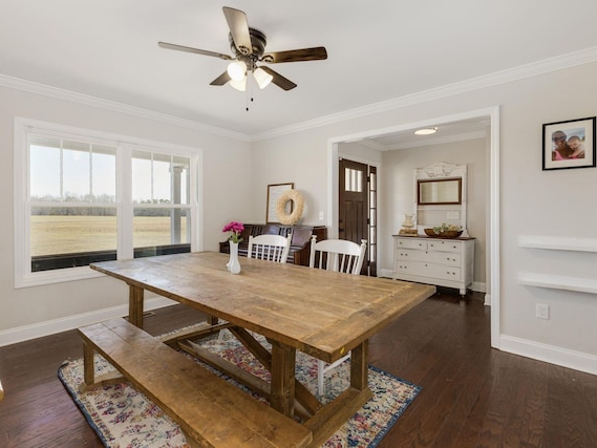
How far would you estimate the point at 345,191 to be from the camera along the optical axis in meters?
4.94

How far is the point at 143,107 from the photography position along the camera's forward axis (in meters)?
3.65

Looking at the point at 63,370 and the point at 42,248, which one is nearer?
the point at 63,370

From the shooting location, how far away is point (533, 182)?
261 cm

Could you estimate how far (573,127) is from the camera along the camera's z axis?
2.43m

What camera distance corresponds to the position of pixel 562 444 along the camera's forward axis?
1641 millimetres

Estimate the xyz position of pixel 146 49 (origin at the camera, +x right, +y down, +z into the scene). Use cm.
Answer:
(-117, -133, 236)

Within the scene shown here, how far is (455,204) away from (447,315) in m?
2.04

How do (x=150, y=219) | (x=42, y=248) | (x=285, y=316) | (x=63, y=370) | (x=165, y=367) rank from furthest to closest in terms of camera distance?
(x=150, y=219) → (x=42, y=248) → (x=63, y=370) → (x=165, y=367) → (x=285, y=316)

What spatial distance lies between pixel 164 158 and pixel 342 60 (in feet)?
8.80

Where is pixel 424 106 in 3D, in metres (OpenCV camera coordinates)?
(1.31, -1.23, 3.21)

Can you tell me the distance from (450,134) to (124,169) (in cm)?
470

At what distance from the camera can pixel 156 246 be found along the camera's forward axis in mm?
4045

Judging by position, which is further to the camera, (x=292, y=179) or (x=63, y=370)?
(x=292, y=179)

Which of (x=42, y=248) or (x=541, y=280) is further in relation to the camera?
(x=42, y=248)

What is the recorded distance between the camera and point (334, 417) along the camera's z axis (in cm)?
151

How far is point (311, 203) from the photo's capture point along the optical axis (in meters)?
4.26

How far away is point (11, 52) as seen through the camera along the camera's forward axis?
2.40 meters

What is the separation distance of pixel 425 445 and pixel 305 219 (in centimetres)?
302

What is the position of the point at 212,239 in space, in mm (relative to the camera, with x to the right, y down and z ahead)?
(-1257, 231, 4486)

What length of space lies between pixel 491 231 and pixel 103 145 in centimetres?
416

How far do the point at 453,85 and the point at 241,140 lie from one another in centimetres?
309

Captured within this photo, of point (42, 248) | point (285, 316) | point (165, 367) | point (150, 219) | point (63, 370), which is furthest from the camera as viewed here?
point (150, 219)
